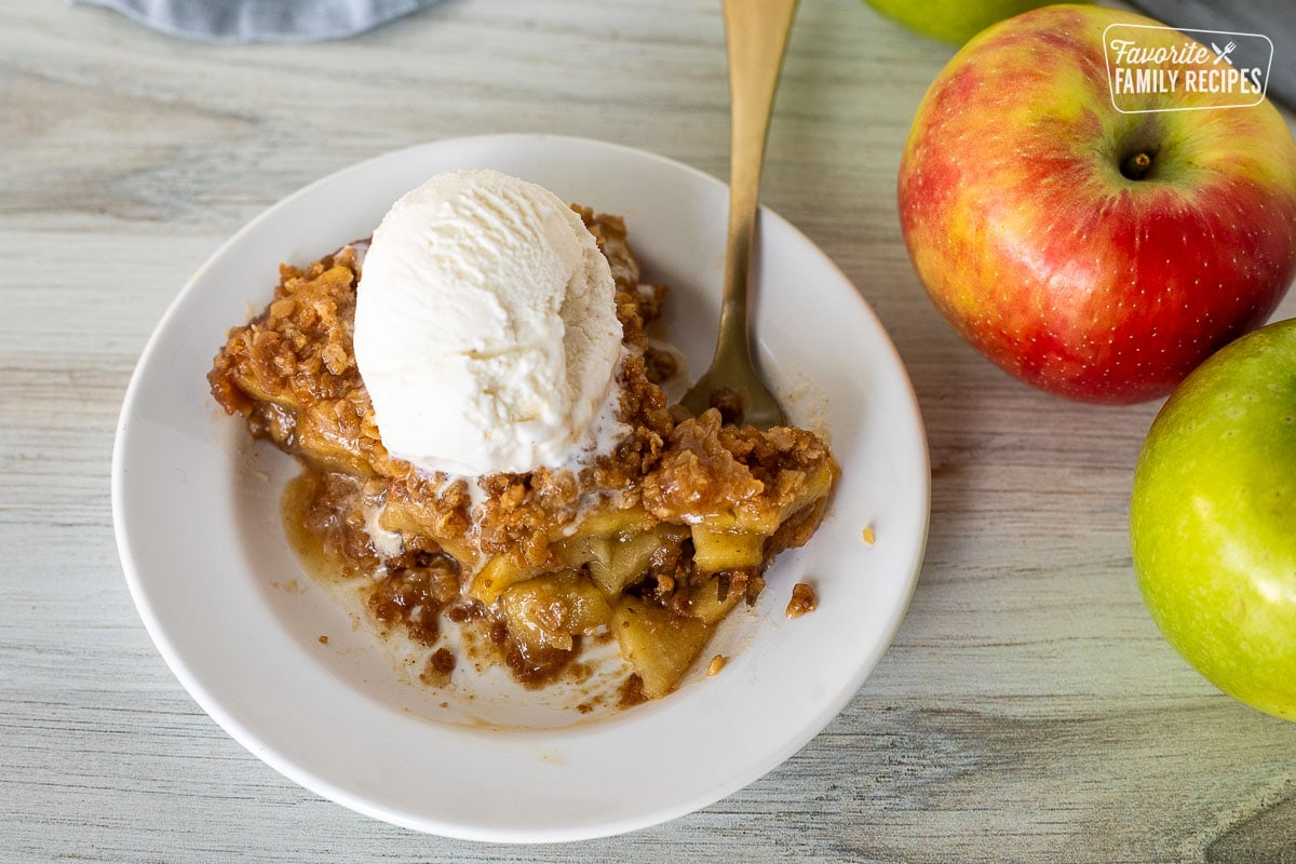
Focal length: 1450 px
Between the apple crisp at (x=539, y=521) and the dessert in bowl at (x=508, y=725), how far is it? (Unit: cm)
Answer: 4.3
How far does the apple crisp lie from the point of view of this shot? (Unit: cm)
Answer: 30.3
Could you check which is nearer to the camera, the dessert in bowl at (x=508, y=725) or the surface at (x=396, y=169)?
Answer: dessert in bowl at (x=508, y=725)
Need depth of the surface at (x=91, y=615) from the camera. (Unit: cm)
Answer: 32.5
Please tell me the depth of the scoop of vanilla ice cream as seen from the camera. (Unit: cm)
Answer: 29.4
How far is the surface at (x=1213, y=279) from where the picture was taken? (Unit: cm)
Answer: 29.9
